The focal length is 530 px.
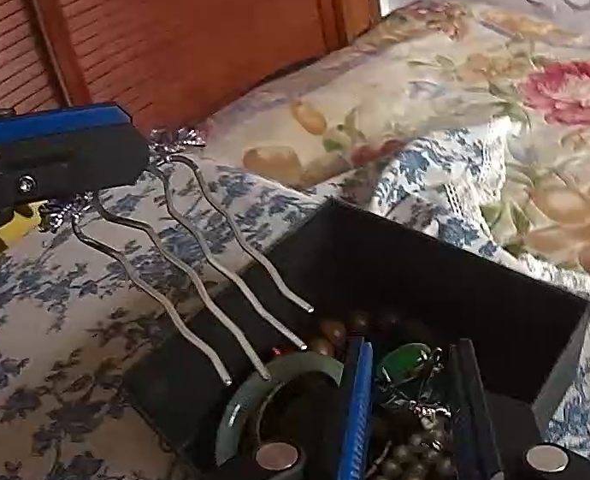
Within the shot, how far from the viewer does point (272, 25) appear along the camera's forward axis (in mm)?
1175

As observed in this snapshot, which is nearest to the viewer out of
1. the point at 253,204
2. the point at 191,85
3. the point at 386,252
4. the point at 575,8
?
the point at 386,252

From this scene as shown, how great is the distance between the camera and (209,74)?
1.095 m

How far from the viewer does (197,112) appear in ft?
3.627

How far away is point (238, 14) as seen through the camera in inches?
42.93

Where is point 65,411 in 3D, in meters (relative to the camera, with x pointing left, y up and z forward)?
(0.129, -0.092, 0.259)

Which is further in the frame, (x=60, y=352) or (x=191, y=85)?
(x=191, y=85)

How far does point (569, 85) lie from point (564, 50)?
0.174 meters

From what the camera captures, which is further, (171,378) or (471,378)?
(171,378)

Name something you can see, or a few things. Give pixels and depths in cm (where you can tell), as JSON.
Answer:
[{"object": "green pendant", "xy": [409, 364]}, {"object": "box", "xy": [498, 326], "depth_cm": 19.3}, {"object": "jade bangle", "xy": [250, 403]}]

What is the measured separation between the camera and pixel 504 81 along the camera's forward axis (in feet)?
3.285

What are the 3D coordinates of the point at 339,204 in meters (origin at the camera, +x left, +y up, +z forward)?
(-0.020, 0.016, 0.235)

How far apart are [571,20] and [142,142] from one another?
79.73 inches

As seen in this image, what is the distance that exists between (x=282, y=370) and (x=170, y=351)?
4.9cm

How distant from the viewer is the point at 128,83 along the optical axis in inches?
37.67

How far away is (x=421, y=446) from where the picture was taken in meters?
0.181

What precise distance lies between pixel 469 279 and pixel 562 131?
767mm

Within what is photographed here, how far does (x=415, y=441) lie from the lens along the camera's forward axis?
0.182m
